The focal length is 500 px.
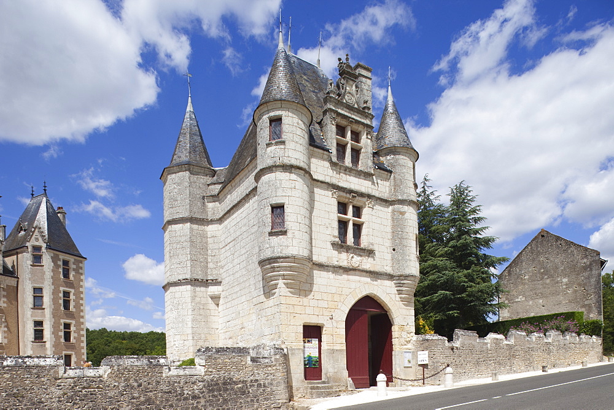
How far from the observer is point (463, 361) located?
60.1ft

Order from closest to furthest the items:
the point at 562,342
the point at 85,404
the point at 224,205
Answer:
1. the point at 85,404
2. the point at 224,205
3. the point at 562,342

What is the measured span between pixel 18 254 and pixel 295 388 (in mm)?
19460

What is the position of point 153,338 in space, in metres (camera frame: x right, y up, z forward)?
(-16.94, -14.76, 55.81)

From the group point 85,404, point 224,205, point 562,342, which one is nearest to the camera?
point 85,404

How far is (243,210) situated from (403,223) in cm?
593

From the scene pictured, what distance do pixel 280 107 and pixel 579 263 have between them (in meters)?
23.5

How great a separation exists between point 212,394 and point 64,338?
18.8 metres

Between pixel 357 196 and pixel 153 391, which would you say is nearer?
pixel 153 391

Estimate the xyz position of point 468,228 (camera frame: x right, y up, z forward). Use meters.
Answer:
(8.92, -1.31, 27.94)

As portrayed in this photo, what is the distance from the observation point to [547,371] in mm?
21250

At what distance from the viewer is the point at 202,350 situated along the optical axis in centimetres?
1221

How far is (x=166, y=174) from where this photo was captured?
2033cm

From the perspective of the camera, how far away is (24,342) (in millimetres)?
25328

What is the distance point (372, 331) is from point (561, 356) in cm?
1104

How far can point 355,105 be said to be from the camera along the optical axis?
61.6ft

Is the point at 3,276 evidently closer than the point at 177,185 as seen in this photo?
No

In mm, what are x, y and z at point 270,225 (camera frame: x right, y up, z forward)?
(-1127, -635, 15578)

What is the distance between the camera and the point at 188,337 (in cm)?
1833

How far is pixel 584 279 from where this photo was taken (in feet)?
99.0

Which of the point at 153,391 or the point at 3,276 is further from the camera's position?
the point at 3,276

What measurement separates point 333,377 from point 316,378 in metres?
0.58

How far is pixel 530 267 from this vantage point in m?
33.4
